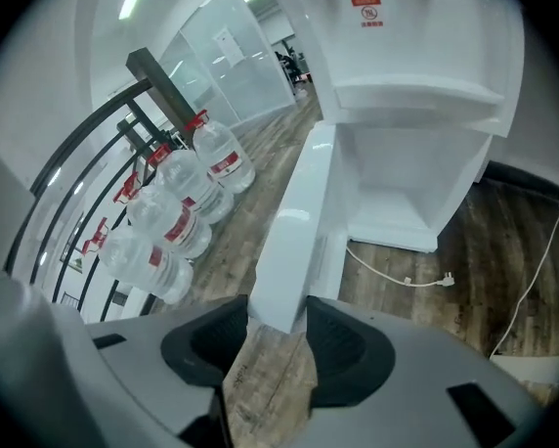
Q: Say whether the spot at pixel column 258, row 122 is located less than 330 cm from the camera that shot this. Yes or no?
A: Yes.
Q: Say the depth of the spot at pixel column 281, row 103. Answer in a sentence.
A: From where the picture was taken, the spot at pixel column 281, row 103 is about 223 cm away.
Q: Work out how far the spot at pixel column 215, row 260 is from the camera's viewpoint. Answer in a sentence.
A: The z-distance from the camera to the spot at pixel column 215, row 260 is 71 cm.
Q: Please report the distance between the lens and the spot at pixel column 320, row 112. Answer in a sentence.
A: The distance between the lens and the spot at pixel column 320, row 112 is 139 cm.
Q: Given 30 cm, is the spot at pixel column 360, row 290 nearer the camera than that? Yes or no?
A: No.
Q: The spot at pixel column 182, row 299 from the spot at pixel column 360, row 290, distance? Answer in a sentence.
A: The spot at pixel column 182, row 299 and the spot at pixel column 360, row 290 are 83 cm apart.
